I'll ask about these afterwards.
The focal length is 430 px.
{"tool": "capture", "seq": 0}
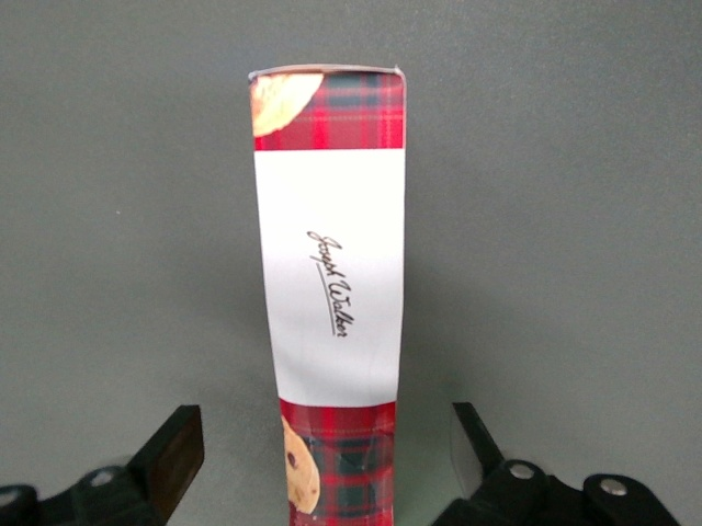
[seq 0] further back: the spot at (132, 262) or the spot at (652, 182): the spot at (132, 262)
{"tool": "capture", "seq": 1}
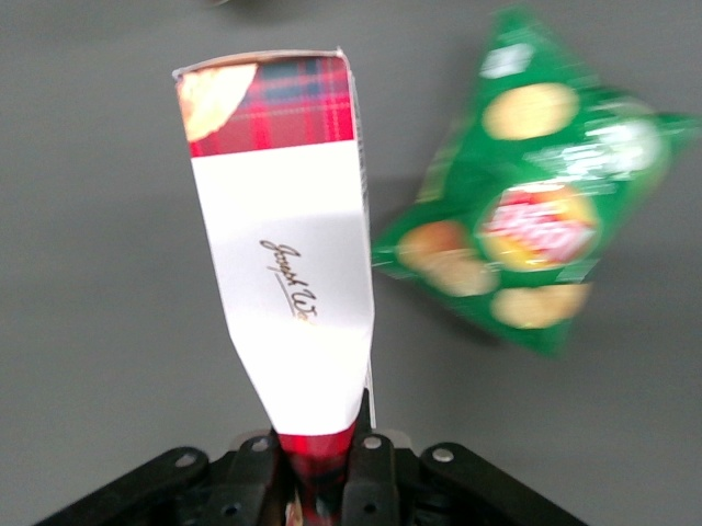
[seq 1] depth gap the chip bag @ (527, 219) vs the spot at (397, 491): 7.2 inches
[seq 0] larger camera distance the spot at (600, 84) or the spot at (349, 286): the spot at (600, 84)
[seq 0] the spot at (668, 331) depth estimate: 7.9 inches
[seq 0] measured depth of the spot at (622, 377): 8.2 inches
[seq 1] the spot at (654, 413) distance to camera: 15.1 inches
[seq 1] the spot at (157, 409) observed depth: 16.9 inches
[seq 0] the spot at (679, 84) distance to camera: 6.8 inches
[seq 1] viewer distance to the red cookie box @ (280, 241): 4.2 inches
